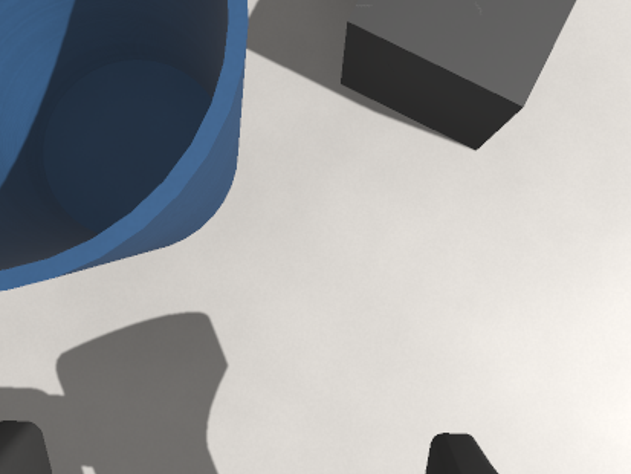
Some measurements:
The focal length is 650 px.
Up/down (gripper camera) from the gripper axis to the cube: up
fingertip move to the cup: 6.2 cm left, then 3.9 cm up, then 9.0 cm forward
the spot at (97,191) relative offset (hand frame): 4.9 cm left, then 0.3 cm up, then 8.9 cm forward
